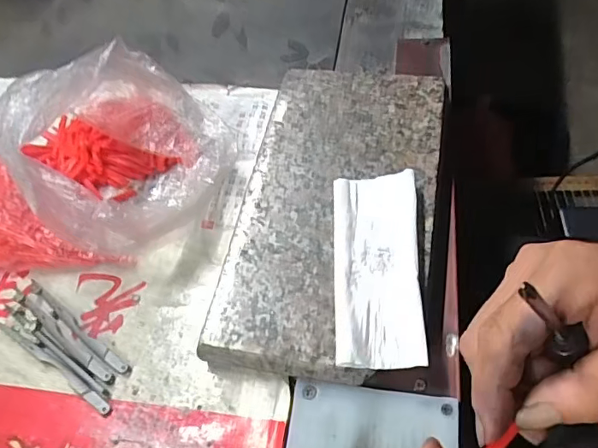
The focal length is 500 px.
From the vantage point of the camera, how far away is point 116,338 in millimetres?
338

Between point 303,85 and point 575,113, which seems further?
point 575,113

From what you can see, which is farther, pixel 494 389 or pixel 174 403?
pixel 174 403

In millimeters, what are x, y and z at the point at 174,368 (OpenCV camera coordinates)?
(-78, 91, 319)

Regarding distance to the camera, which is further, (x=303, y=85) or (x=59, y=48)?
(x=59, y=48)

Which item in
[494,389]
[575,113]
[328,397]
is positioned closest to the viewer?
[494,389]

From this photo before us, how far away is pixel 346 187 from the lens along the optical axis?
0.341 meters

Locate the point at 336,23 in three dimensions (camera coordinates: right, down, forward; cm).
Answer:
(3.7, -19.5, 48.1)

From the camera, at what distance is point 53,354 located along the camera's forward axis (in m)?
0.335

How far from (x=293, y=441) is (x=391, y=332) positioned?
0.082 m

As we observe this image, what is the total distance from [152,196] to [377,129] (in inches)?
7.20

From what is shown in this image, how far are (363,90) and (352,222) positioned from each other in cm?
12.8

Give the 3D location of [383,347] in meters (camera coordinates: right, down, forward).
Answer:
(0.048, 0.070, 0.279)

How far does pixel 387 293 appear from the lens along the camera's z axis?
11.62 inches

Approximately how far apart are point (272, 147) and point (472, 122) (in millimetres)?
1064

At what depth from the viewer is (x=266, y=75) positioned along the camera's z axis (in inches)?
18.29

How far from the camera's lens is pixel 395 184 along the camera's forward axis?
332 mm

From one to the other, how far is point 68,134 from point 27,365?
192 mm

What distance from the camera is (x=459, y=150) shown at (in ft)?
4.584

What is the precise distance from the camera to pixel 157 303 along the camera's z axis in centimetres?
34.8

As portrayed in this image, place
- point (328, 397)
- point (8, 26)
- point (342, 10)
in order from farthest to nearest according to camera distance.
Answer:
1. point (8, 26)
2. point (342, 10)
3. point (328, 397)

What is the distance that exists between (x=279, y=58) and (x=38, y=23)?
11.04 inches

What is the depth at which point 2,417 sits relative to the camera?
320mm
